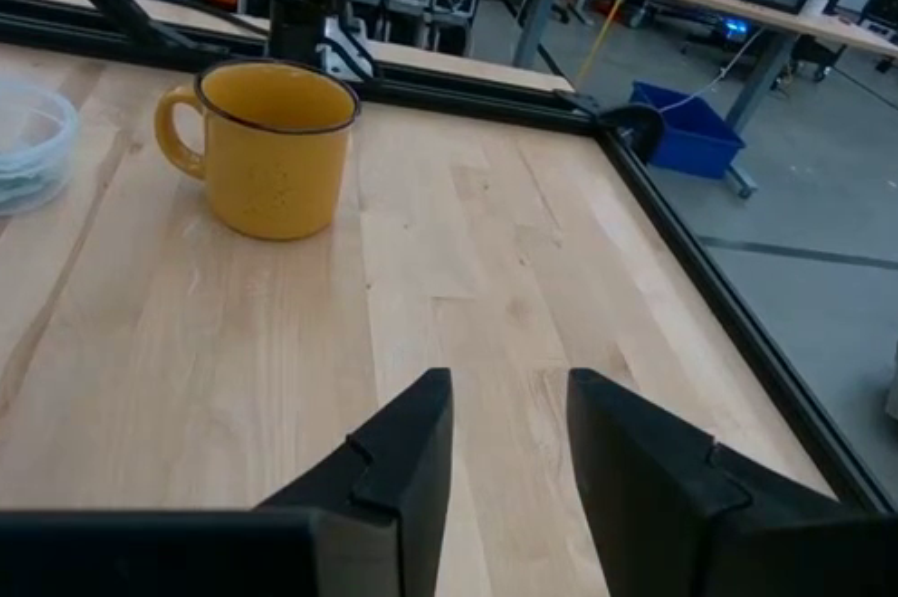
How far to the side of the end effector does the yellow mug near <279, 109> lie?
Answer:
Roughly 143 mm left.
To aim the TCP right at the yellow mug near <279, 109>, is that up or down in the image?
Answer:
Move the hand up.
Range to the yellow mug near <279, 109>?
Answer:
About 454 mm.
